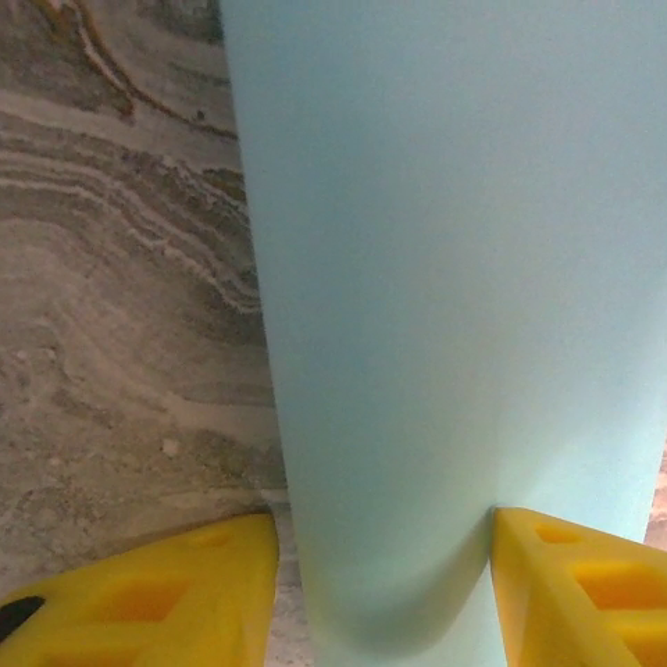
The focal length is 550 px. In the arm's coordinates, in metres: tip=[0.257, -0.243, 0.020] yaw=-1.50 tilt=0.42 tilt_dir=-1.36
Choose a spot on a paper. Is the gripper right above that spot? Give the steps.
Paper: at (475, 277)
Going straight down, the gripper lands at: (378, 538)
Gap right in the image ≈ 0.018 m
Gap up in the image ≈ 0.043 m
Image right, in the arm's axes = (cos(yaw), sin(yaw)) = (cos(-1.50), sin(-1.50)) = (0.071, -0.997)
Image up, in the arm's axes = (-sin(yaw), cos(yaw)) = (0.997, 0.071)
Move = gap right × image right + gap up × image up = 0.018 × (0.071, -0.997) + 0.043 × (0.997, 0.071) = (0.044, -0.015) m
Goal = tip + move = (0.257, -0.243) + (0.044, -0.015) = (0.301, -0.258) m
Length of the move = √(0.044² + (-0.015)²) = 0.046 m
Lined up (within 0.02 m)? 0.046 ≥ 0.02, so no
